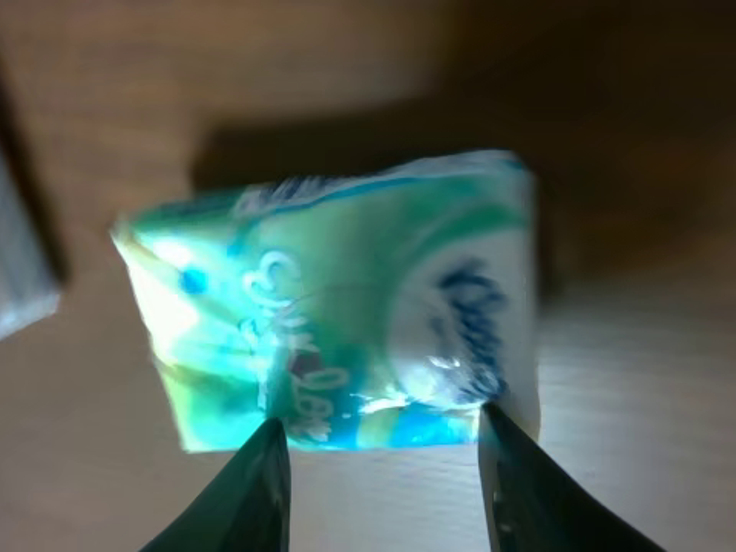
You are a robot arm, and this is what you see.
Ranking pixel (382, 451) and pixel (414, 201) by distance from the camera, which comes out farther? Answer: pixel (382, 451)
Ranking pixel (238, 423) and pixel (118, 157) by distance from the camera, which comes out farther? Answer: pixel (118, 157)
Ranking pixel (101, 457) and pixel (404, 216) by distance from the camera, which comes out farther? Answer: pixel (101, 457)
Range to pixel (624, 506) (centimetres)? Number only. Answer: 12
Now find how far pixel (101, 457) is from pixel (404, 216). [centimetres] Number only. Answer: 15
